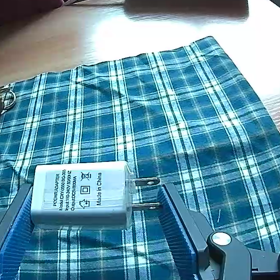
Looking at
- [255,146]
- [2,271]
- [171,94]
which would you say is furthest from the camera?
[171,94]

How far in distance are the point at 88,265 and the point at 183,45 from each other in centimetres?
21.3

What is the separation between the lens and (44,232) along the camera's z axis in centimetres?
14.5

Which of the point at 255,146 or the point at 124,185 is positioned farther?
the point at 255,146

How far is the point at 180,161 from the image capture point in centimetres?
16.3

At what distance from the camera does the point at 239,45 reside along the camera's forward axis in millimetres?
241

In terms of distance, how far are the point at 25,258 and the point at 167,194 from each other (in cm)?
9.7

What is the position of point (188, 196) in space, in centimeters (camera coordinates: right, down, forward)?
(3.0, 3.4, 15.1)

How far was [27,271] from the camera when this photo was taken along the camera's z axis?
0.427ft

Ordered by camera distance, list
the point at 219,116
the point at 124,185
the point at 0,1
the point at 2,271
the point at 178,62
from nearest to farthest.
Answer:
the point at 2,271 → the point at 124,185 → the point at 219,116 → the point at 178,62 → the point at 0,1

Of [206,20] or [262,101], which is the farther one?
[206,20]

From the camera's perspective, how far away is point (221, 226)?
0.138 metres

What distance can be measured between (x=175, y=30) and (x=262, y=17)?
122 mm

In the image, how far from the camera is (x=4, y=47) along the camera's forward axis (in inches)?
12.08

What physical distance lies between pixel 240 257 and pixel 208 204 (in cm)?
7.6

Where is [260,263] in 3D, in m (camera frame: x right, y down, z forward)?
(0.042, 0.041, 0.073)

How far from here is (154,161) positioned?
0.541 feet

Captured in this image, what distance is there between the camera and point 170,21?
0.283m

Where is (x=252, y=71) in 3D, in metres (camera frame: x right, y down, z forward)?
(0.104, -0.059, 0.214)

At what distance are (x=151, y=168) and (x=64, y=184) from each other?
6.7 cm

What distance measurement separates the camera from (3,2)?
34.7 centimetres

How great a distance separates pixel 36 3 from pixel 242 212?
0.412m

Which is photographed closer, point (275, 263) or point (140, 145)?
point (275, 263)
